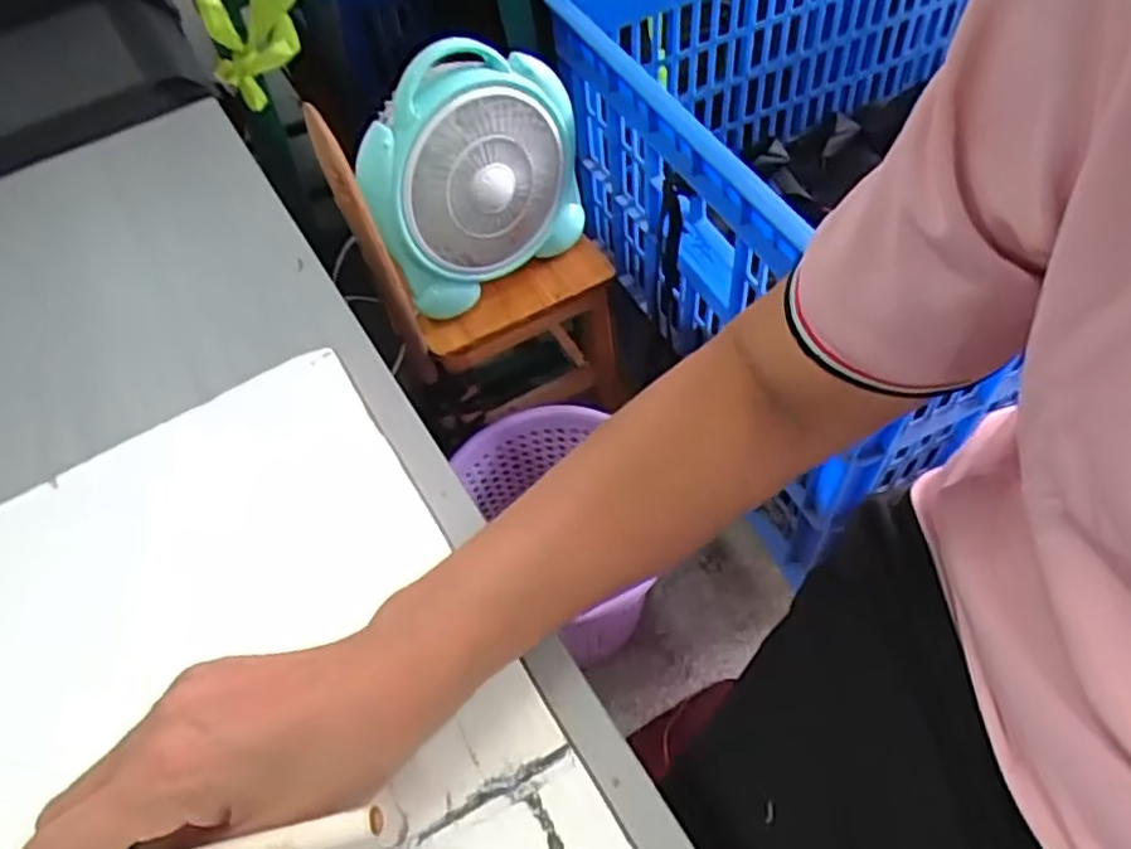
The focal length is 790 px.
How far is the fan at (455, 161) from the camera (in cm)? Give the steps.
Opposite edges: (450, 38), (450, 319)
Actual size ≈ 28.8 cm
Size in the image = 319 − 38 = 281 px
Depth = focal length × actual size ÷ size in the image = 790 × 28.8 ÷ 281 = 81.0 cm
